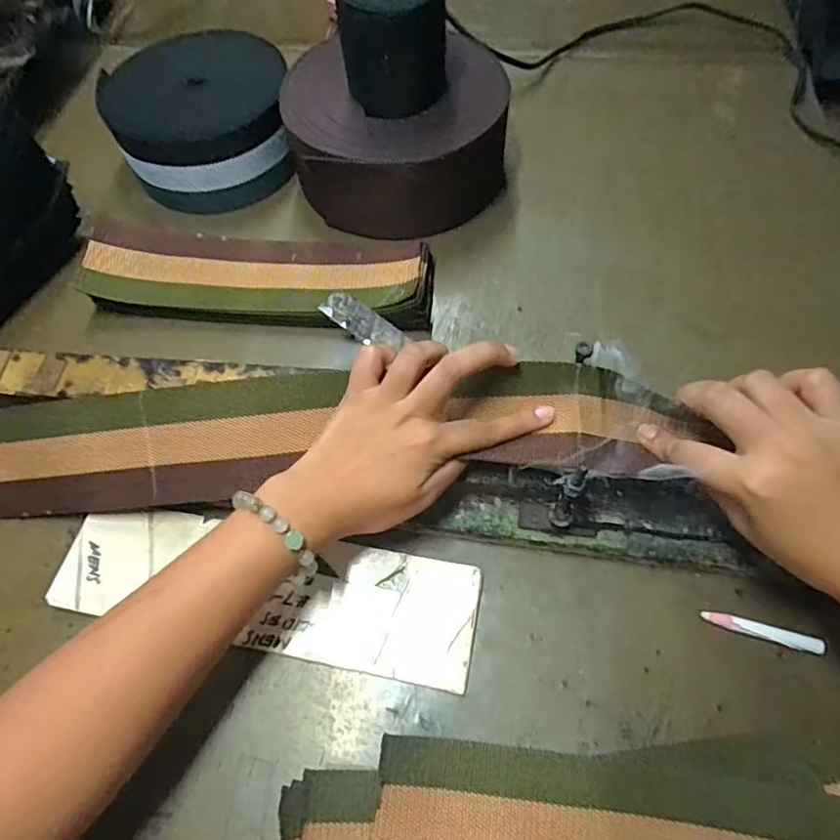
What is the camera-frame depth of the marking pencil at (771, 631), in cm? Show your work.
Opposite edges: (700, 615), (827, 650)
Real span across the view: about 8.0 cm
Apparent span = sqrt((827 - 700)^2 + (650 - 615)^2) = 132 px
Focal length: about 560 px
Depth = focal length * real span / apparent span = 560 * 8.0 / 132 = 33.9 cm
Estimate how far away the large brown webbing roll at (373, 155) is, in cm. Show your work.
Opposite edges: (279, 104), (509, 104)
Real span across the view: about 20.5 cm
Apparent span = 509 - 279 = 230 px
Depth = focal length * real span / apparent span = 560 * 20.5 / 230 = 49.9 cm
